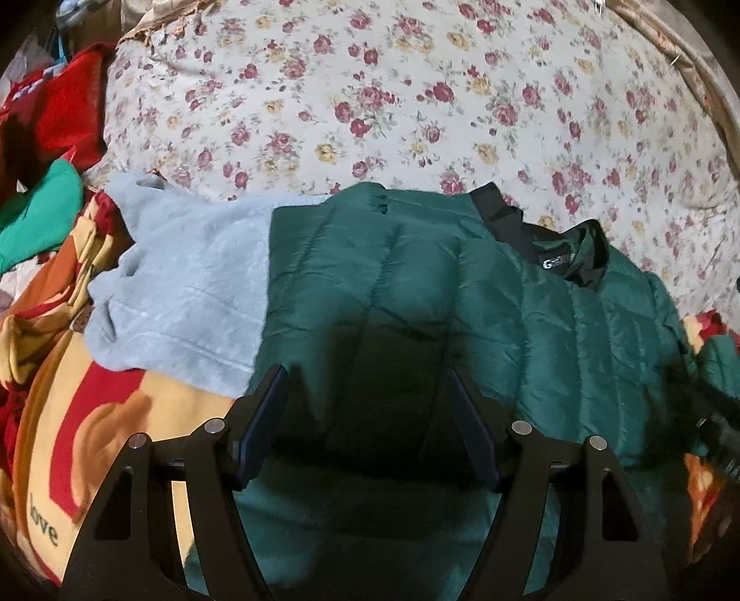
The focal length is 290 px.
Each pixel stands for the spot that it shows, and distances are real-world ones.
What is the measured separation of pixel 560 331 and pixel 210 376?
0.25 m

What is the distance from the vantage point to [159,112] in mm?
278

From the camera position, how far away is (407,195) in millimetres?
233

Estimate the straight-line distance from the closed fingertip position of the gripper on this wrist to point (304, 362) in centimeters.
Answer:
4.0

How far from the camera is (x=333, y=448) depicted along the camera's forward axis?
136 mm

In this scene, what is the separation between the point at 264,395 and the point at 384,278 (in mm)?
109

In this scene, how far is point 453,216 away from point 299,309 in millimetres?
150

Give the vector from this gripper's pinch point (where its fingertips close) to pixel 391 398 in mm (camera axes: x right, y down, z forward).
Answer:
(13, 16, 14)

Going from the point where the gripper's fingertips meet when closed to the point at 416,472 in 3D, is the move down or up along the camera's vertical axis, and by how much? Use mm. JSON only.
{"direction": "down", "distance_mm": 54}

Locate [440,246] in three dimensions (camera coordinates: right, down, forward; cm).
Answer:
(5.3, -4.1, 19.6)

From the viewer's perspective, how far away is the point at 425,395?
0.14 m

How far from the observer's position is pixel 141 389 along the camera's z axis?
168mm

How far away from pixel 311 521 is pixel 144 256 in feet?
1.03

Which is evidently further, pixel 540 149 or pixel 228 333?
pixel 540 149

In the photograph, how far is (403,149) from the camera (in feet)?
0.88

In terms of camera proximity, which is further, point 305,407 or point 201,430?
point 305,407

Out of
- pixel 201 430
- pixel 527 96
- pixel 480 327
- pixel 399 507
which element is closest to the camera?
pixel 201 430

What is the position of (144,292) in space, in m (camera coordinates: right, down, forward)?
(-0.231, -0.011, 0.231)

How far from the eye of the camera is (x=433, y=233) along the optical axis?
0.21 metres

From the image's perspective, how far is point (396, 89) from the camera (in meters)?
0.25

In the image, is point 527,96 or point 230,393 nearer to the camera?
point 230,393

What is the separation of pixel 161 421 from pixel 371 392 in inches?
5.82

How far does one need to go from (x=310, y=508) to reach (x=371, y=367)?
0.276 ft

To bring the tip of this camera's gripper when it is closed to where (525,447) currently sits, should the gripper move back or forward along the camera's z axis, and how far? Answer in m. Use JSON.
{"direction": "back", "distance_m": 0.067}

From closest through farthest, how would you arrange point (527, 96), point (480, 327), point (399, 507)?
point (399, 507) → point (480, 327) → point (527, 96)

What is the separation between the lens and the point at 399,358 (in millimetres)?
154

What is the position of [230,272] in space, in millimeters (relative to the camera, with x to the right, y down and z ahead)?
(-117, -26, 225)
